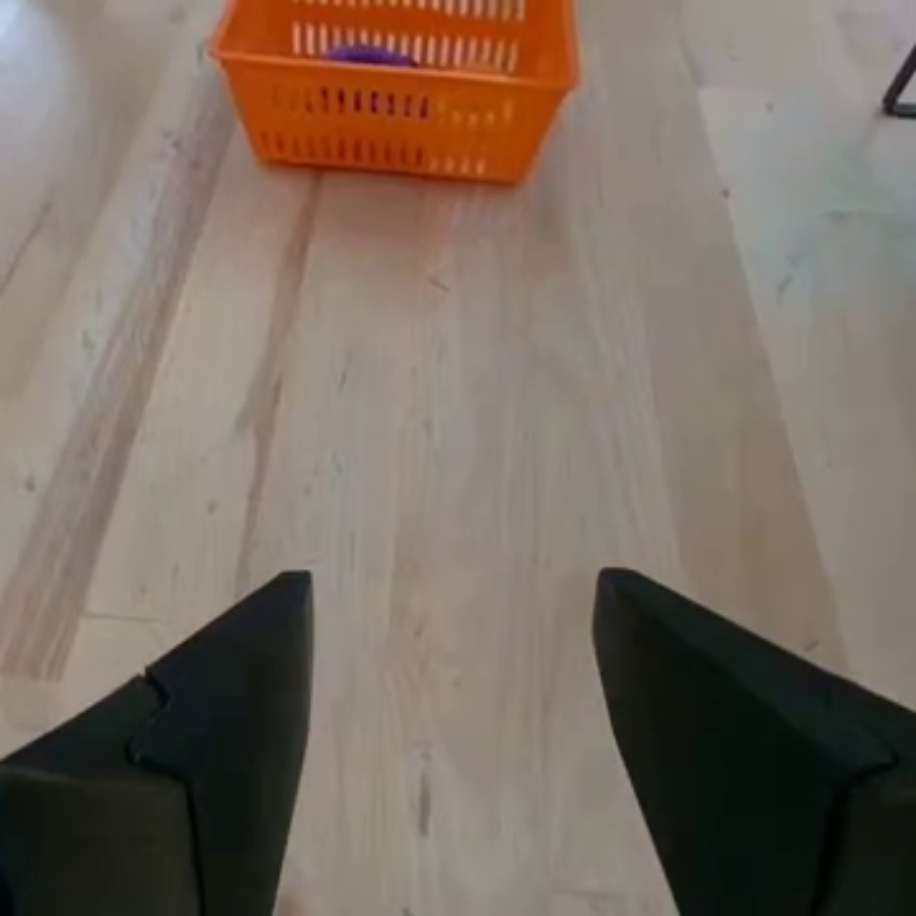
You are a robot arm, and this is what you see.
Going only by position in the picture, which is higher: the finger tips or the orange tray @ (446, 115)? The orange tray @ (446, 115).
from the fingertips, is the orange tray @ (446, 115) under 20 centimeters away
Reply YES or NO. NO.
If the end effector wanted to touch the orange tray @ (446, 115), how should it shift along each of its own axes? 1.9 centimeters right / 7.1 centimeters up / 28.1 centimeters forward.
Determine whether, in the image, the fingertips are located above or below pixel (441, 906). Above.
